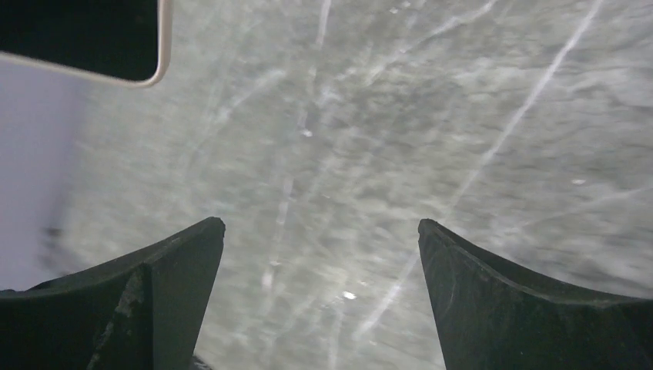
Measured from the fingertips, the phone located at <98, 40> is 11.6 cm away.
